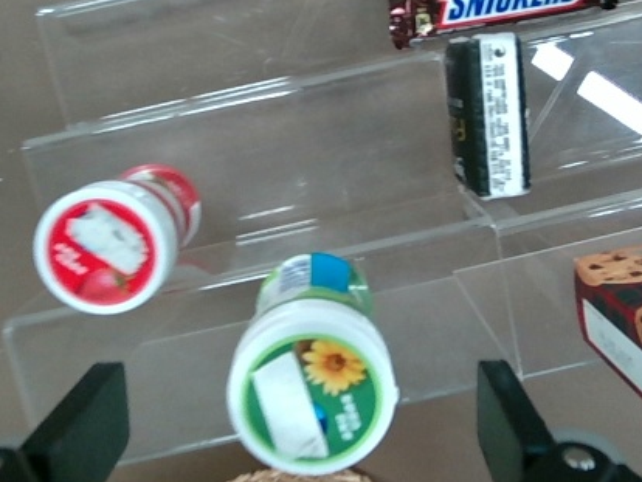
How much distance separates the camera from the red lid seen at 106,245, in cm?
24.4 cm
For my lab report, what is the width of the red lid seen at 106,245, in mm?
57 mm
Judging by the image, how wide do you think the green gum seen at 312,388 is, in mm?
53 mm
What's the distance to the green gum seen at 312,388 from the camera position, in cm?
18.9 cm
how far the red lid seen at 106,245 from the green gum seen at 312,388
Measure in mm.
110 mm
